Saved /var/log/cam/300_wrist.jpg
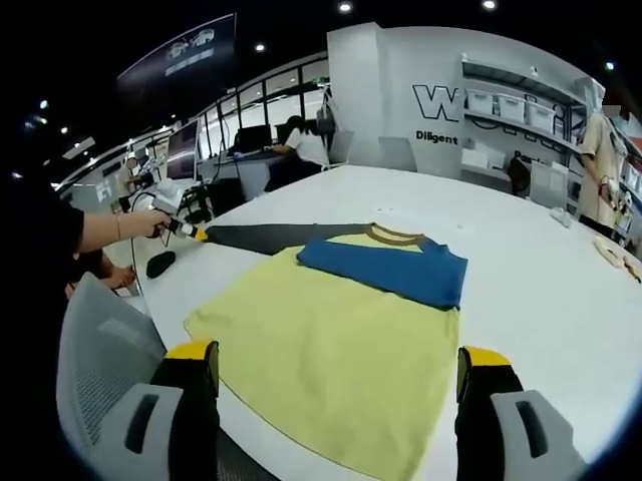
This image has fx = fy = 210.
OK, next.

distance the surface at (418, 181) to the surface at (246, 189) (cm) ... 205.6
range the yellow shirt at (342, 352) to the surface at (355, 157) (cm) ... 206.1
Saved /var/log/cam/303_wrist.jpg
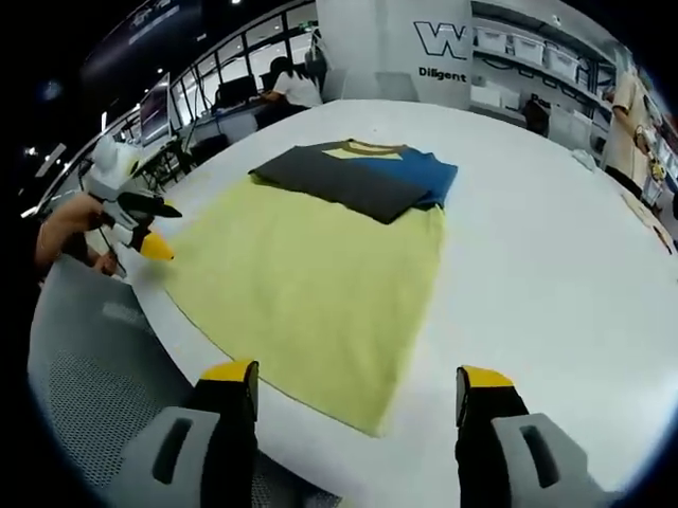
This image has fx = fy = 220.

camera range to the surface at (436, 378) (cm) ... 13.7
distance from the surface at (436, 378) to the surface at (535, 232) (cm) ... 23.6
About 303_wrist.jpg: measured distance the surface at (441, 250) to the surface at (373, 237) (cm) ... 7.2
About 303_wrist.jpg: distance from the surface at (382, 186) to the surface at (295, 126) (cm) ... 53.4
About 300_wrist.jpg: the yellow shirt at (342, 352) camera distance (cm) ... 23.2
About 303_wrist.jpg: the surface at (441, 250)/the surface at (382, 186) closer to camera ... surface at (441, 250)
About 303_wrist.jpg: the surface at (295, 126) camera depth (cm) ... 61.9
